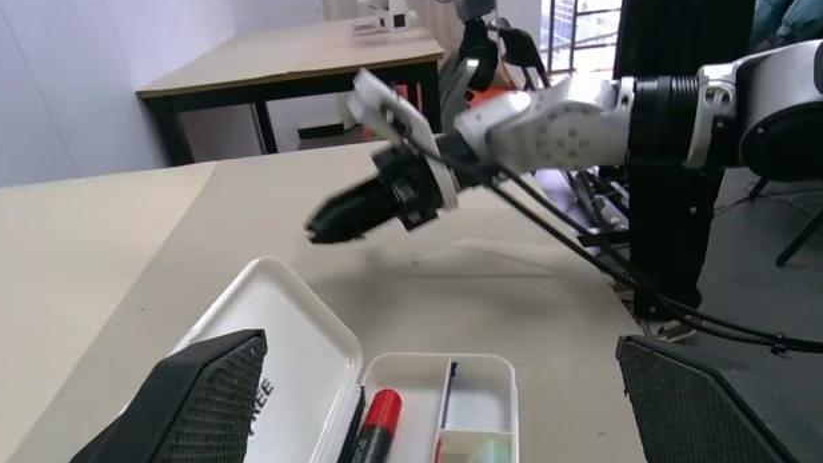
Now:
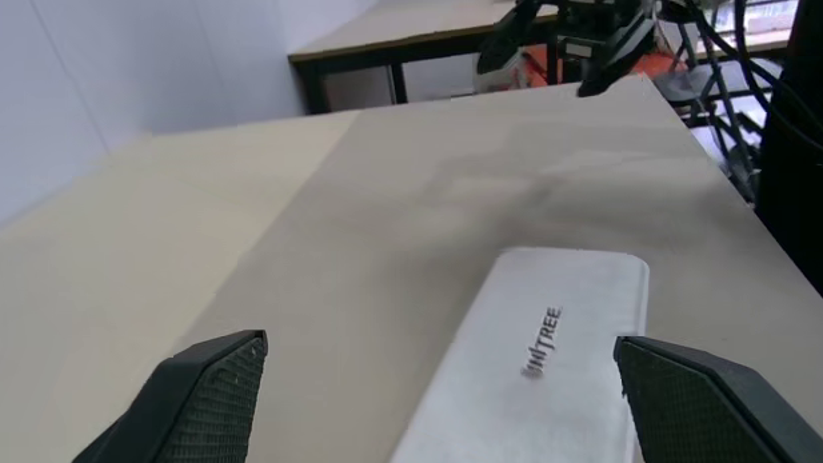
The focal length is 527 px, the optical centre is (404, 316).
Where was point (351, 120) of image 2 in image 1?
[208, 174]
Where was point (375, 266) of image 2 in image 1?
hidden
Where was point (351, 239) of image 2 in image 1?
hidden
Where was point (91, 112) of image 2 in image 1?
out of view
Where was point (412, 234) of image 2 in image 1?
hidden
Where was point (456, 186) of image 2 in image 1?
[321, 252]
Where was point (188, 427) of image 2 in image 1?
on the gripper
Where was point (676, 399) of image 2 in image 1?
on the gripper
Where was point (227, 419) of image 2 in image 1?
on the gripper
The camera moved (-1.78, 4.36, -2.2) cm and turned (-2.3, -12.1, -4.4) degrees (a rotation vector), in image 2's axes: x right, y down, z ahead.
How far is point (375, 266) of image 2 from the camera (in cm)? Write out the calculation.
Same point in image 1: hidden, so can't triangulate
Depth: about 38.2 cm
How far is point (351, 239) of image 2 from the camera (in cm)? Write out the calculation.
Same point in image 1: hidden, so can't triangulate
Depth: about 42.4 cm
